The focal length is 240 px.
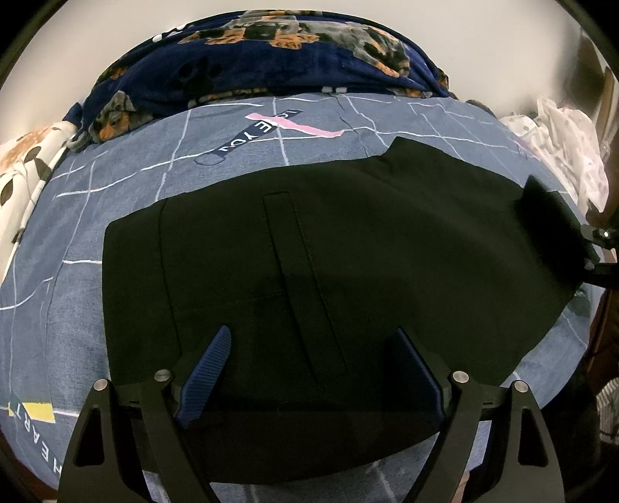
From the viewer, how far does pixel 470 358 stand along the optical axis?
0.109 meters

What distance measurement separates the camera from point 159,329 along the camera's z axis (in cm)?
10.0

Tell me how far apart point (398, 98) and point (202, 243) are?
43.9cm

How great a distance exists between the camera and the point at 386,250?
13.5cm

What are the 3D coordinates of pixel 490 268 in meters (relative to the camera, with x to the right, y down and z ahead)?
(0.132, 0.005, 0.138)

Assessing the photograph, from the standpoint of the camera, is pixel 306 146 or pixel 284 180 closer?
pixel 284 180

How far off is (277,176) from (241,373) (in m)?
0.120

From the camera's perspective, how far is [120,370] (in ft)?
0.281

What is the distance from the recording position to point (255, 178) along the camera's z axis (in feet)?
0.481

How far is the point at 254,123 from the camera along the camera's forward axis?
0.252m

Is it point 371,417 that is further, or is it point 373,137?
point 373,137

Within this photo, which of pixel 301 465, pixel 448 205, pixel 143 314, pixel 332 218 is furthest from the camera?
pixel 448 205

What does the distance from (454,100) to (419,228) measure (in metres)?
0.595

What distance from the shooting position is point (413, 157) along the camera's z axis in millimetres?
204

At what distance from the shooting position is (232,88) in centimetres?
27.5

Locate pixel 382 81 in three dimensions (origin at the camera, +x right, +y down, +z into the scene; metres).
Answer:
(0.133, -0.332, 0.329)

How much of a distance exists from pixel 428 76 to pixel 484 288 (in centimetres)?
49.6

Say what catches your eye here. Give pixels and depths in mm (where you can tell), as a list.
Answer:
- blue-grey bed sheet [116,174]: 198 mm
- floral pillow [23,174]
- pants [542,209]
